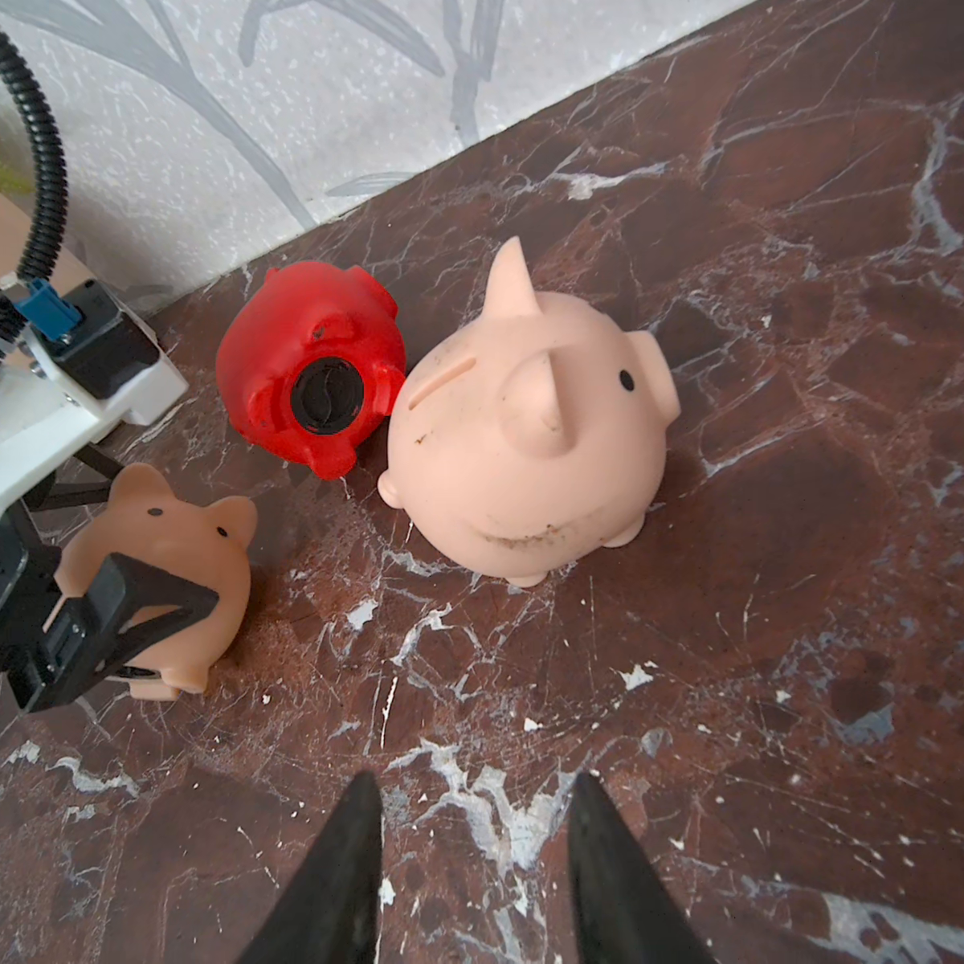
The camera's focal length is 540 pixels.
shift to point the jaws at the bigger peach piggy bank at pixel x=514, y=435: 14 millimeters to the right and 22 millimeters up.
the bigger peach piggy bank at pixel x=514, y=435 approach depth from the jaw tips: 105 millimeters.
tool tip to the black plug along axis: 242 millimeters.
gripper approach offset of the red piggy bank at pixel x=298, y=333: 233 millimeters.
lateral correction for the red piggy bank at pixel x=298, y=333: Left.
